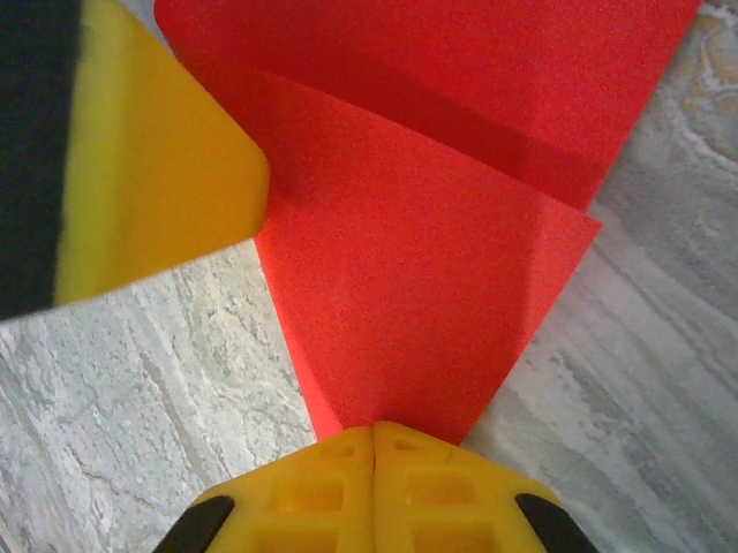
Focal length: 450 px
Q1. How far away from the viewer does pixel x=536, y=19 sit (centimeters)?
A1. 6.8 centimeters

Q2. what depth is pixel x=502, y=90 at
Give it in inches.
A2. 2.9 inches

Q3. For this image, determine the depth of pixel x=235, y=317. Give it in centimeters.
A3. 11.2 centimeters

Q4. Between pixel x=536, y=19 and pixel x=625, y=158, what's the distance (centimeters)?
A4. 2.5 centimeters

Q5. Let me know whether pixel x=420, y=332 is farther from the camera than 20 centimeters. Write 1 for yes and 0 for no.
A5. 0

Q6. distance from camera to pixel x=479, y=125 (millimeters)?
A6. 75 millimeters

